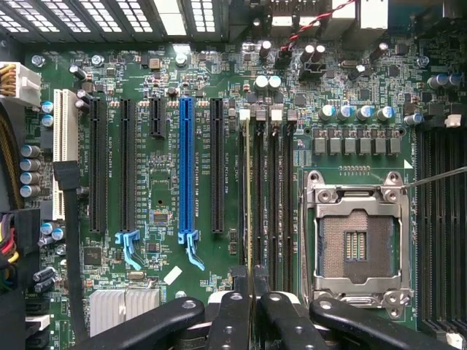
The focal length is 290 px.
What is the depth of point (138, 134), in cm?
20.1
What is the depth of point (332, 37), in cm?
19.9
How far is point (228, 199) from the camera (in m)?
0.201
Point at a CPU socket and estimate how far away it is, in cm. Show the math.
Position in the image: (360, 237)
Endpoints: (300, 245), (410, 245)
Size in pixels = 410 - 300 = 110 px
Actual size: about 7.7 cm
Distance = focal length * actual size / size in pixels = 290 * 7.7 / 110 = 20.3 cm
